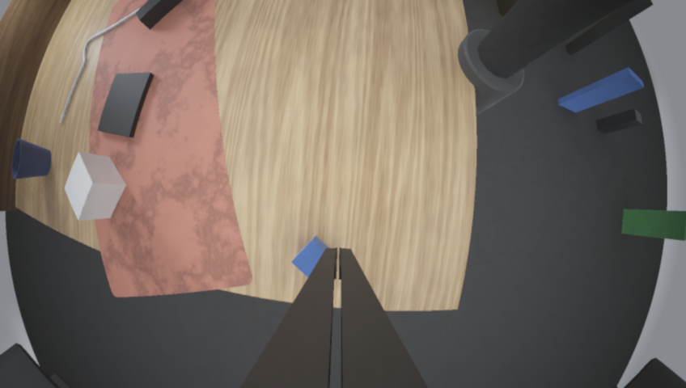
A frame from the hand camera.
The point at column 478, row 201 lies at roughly 1121mm from the camera.
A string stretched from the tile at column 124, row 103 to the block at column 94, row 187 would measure 124mm.
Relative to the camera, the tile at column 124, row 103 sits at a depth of 230mm.
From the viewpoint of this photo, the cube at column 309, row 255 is 212mm away.
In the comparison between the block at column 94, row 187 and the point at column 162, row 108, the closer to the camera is the block at column 94, row 187.
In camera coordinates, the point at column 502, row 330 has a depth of 1113mm.
